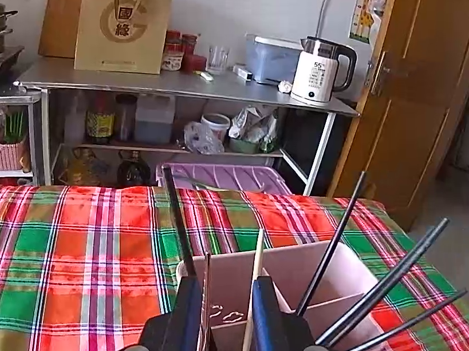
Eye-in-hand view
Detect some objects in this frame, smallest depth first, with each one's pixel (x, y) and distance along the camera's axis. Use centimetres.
- white electric kettle: [314, 82], 116.6 cm
- clear plastic storage box: [270, 61], 131.9 cm
- clear plastic storage box: [154, 115], 138.2 cm
- purple plastic crate: [247, 178], 146.3 cm

